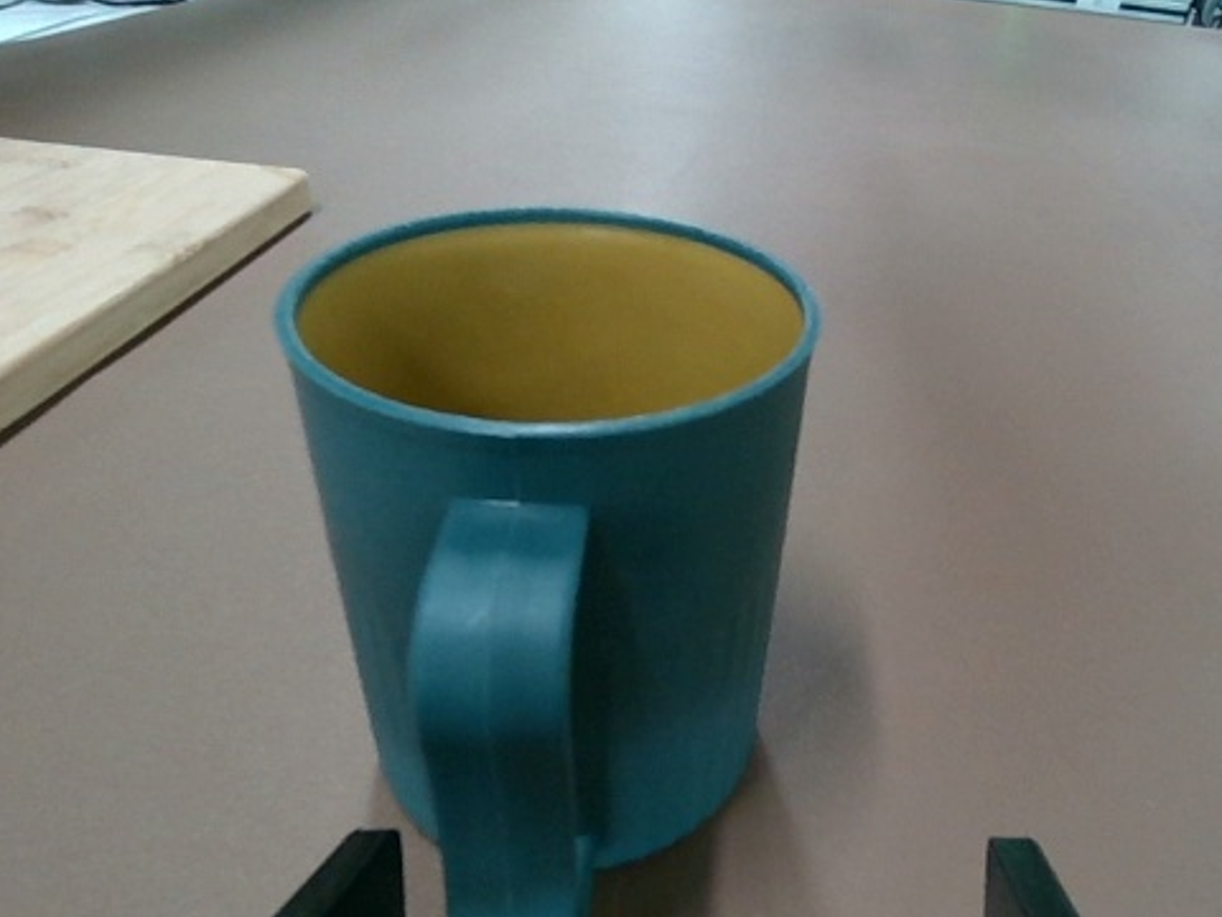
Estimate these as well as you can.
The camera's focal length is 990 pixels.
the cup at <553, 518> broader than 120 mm no
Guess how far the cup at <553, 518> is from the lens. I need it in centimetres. 12.1 cm
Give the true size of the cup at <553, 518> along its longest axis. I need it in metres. 0.116 m
